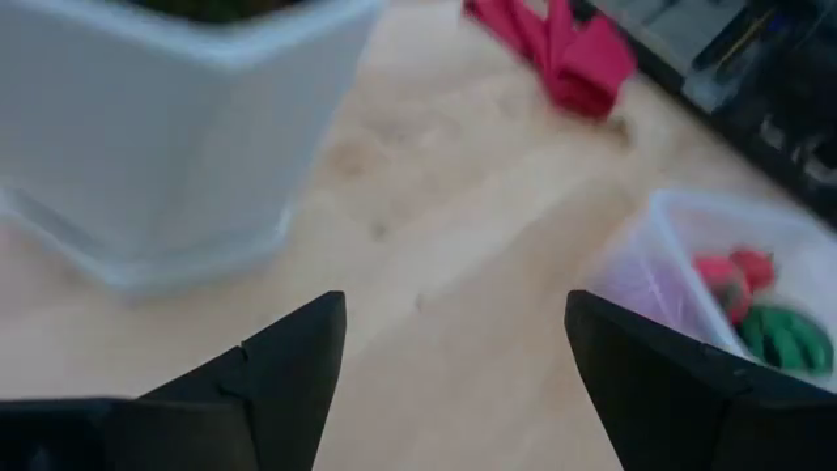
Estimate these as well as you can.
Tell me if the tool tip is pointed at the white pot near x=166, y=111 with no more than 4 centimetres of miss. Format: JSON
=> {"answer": false}
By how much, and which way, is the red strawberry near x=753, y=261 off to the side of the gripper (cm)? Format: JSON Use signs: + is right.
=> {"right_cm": 21.5}
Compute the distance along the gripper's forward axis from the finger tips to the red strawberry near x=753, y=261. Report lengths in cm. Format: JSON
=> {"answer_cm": 16.7}
